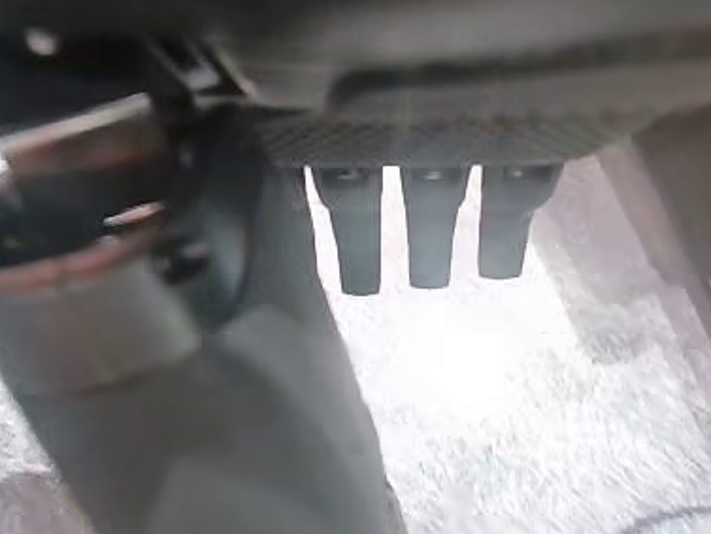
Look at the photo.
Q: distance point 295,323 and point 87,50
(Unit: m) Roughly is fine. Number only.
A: 0.03
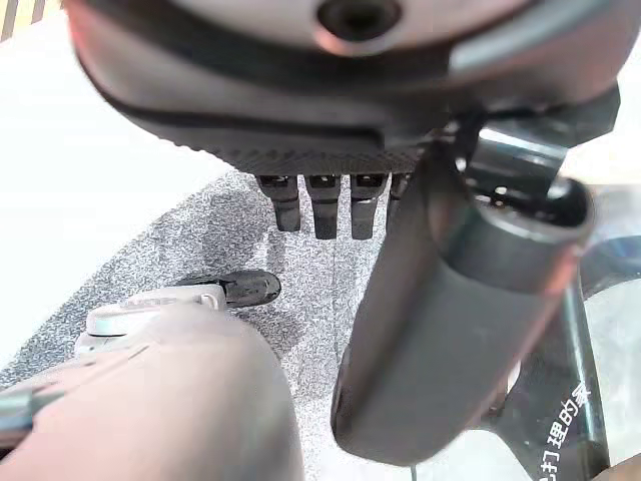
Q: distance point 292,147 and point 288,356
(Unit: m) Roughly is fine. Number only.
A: 0.60
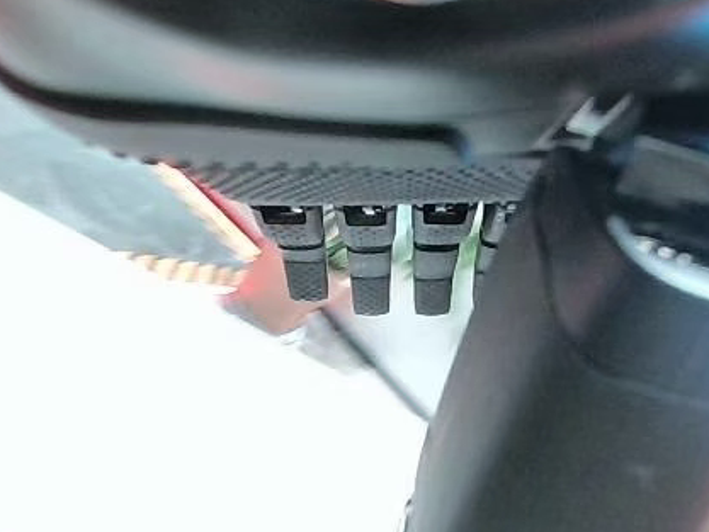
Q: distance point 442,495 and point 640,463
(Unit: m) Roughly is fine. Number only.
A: 0.03
